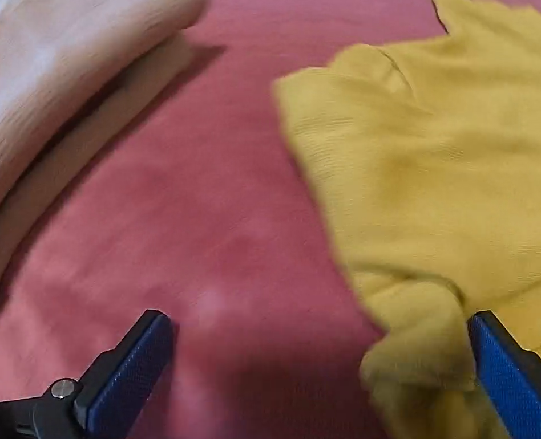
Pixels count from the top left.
<question>Give me the depth of the point at x=94, y=393. [m] No need to be exact. Use a full sentence.</question>
<answer>The camera is separated from the point at x=94, y=393 by 0.07m.</answer>
<question>Report the depth value at the point at x=277, y=414. [m] No need to be exact. Use a full sentence.</question>
<answer>Seen from the camera, the point at x=277, y=414 lies at a depth of 0.10m.</answer>
<question>how far is it the point at x=392, y=407 to the point at x=281, y=423
[m] No need to be exact. Use a full sentence.</question>
<answer>In the real scene, the point at x=392, y=407 and the point at x=281, y=423 are separated by 0.04m, point to point.</answer>
<question>Of the point at x=392, y=407 and the point at x=113, y=435, which lies nearer to the camera? Use a full sentence.</question>
<answer>Of the point at x=392, y=407 and the point at x=113, y=435, the camera is closer to the point at x=113, y=435.</answer>
